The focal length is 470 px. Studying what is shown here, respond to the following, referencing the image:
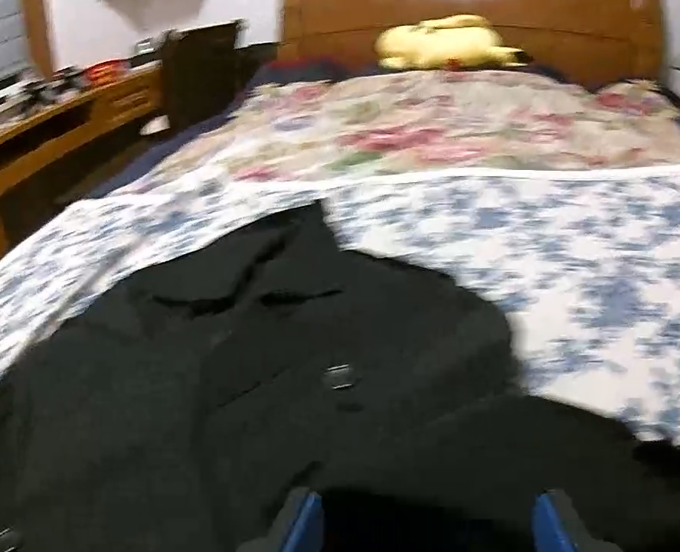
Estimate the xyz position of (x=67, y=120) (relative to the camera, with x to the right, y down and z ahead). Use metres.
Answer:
(-0.961, -0.589, 1.403)

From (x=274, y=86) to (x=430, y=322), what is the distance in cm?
143.5

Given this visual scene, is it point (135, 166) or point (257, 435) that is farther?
point (135, 166)

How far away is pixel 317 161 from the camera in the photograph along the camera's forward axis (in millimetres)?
804

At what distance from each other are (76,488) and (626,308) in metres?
0.421

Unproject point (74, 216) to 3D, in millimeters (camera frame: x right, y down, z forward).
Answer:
(-510, -140, 805)

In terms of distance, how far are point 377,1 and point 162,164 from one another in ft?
3.584

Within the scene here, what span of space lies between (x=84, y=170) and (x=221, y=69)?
58.3 cm

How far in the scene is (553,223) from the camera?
47.9cm

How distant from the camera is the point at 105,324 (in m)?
0.413

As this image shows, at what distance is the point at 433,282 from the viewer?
376 mm

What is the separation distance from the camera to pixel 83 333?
15.78 inches

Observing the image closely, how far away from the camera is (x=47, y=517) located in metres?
0.224

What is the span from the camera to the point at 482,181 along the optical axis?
0.593m

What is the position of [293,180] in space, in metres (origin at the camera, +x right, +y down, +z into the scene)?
(-0.074, -0.148, 0.720)

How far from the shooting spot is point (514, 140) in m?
0.814

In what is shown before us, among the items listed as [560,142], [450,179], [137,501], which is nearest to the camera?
[137,501]

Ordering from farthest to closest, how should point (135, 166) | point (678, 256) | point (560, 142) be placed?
point (135, 166) → point (560, 142) → point (678, 256)

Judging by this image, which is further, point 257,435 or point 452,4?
point 452,4

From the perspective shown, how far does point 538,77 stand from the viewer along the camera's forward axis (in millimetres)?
1280

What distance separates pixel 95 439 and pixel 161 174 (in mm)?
763

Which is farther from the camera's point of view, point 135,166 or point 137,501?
point 135,166

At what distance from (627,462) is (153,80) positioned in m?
1.995
